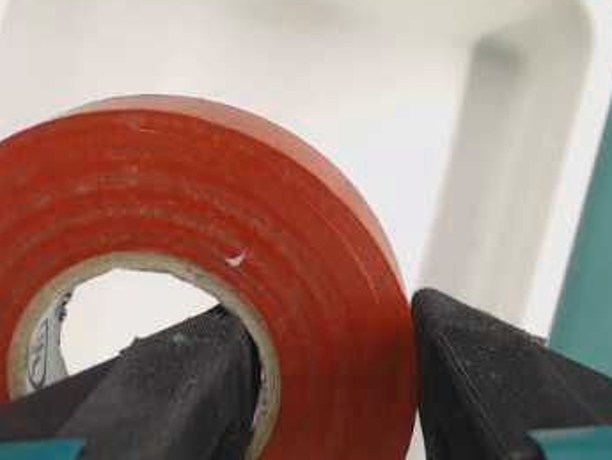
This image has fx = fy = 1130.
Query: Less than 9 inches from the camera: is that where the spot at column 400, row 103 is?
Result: no
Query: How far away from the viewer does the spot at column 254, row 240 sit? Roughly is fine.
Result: Maybe 6 inches.
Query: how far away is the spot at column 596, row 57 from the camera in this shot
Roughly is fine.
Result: Estimated at 14 inches.
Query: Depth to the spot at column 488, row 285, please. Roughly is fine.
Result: Looks like 15 inches.
